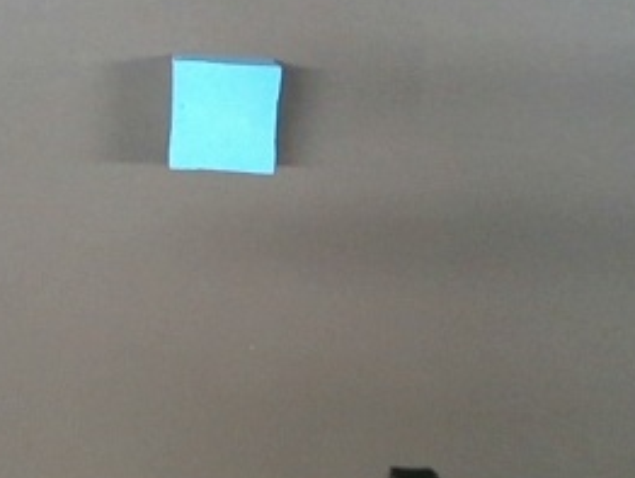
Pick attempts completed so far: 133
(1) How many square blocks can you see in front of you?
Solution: There is one square block.
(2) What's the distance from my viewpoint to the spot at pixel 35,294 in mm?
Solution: 581
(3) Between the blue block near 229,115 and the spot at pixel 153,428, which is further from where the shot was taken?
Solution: spot at pixel 153,428
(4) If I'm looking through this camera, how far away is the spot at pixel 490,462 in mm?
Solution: 653
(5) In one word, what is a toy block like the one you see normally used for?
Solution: Building
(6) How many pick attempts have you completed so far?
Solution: 133 pick attempts
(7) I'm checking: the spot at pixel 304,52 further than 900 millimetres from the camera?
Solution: no
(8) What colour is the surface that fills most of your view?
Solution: The surface is a greyish brown.
